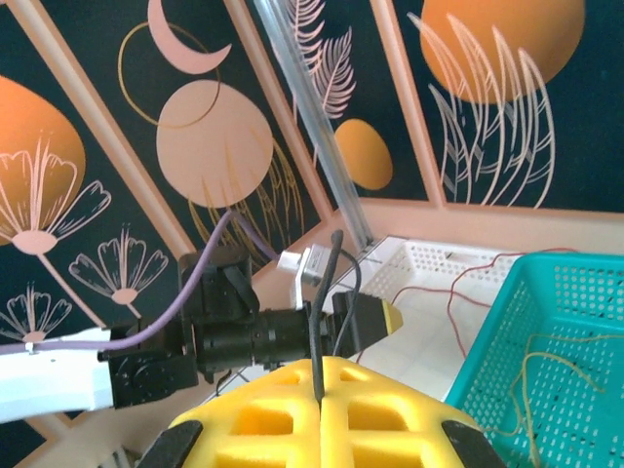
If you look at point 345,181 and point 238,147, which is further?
point 345,181

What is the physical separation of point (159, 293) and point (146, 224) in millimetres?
139

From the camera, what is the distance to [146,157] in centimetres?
70.6

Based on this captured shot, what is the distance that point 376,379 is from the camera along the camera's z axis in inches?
3.06

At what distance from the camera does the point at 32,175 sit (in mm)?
603

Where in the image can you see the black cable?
[312,341]

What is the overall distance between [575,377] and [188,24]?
0.854 m

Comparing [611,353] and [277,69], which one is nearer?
[611,353]

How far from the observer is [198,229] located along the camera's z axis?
786 mm

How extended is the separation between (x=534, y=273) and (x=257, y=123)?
60.6 centimetres

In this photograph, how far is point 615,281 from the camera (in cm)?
51.8

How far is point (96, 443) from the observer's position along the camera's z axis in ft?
2.333

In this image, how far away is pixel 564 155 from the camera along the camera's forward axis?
1.904ft

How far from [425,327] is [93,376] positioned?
531 mm

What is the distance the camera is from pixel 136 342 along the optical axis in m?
0.338

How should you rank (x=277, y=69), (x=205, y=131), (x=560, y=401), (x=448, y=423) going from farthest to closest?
(x=277, y=69) → (x=205, y=131) → (x=560, y=401) → (x=448, y=423)

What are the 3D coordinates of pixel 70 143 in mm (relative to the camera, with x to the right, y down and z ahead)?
(-397, -155, 629)

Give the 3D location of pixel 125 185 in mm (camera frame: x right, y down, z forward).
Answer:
(-336, -94, 689)
